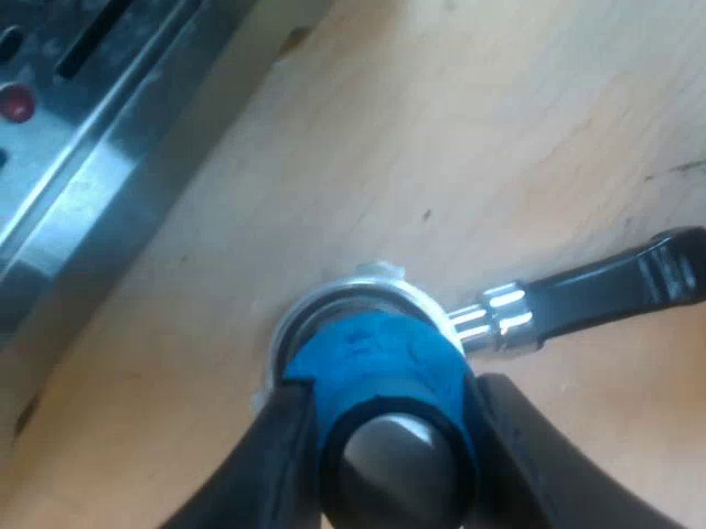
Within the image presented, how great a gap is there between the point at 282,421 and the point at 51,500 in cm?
15.3

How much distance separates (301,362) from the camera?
144 millimetres

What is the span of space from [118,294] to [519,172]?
15.2 centimetres

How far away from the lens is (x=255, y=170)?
0.239 meters

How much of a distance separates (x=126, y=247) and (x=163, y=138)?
0.117 ft

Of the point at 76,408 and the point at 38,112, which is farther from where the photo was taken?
the point at 76,408

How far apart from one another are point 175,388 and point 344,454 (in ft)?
0.433

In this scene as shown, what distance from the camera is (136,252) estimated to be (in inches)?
8.24

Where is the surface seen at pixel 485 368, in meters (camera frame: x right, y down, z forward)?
(0.045, 0.032, 0.241)

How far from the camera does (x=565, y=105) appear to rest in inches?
10.33

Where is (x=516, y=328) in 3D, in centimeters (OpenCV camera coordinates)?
(5.3, 1.6, 22.8)

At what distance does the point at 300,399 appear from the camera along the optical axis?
107 mm

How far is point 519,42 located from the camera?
0.263m

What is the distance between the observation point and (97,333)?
0.223 metres

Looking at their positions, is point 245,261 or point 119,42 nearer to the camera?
point 119,42

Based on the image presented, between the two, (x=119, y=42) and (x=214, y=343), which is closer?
(x=119, y=42)

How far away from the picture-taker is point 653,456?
0.245m

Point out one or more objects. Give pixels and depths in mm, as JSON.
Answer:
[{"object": "blue tamper", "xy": [375, 358], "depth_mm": 136}]
